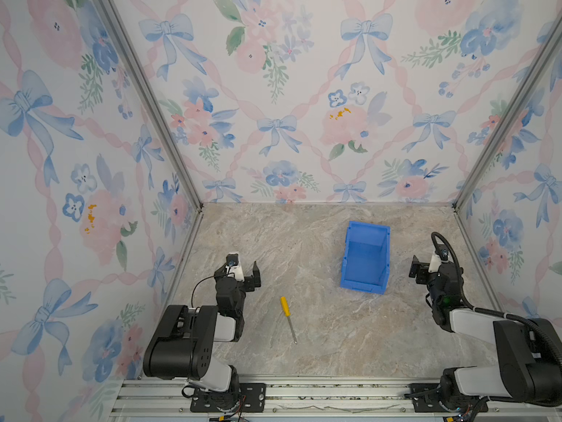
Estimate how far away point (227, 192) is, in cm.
121.7
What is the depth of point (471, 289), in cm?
96.7
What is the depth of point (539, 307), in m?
0.826
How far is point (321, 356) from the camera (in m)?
0.829
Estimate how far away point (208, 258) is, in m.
1.050
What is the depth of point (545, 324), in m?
0.475
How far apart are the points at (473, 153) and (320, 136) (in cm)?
59.7
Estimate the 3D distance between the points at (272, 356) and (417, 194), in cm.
90.3
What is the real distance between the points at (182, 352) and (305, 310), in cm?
51.4
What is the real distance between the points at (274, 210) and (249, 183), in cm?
15.9
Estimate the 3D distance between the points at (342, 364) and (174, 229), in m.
0.799
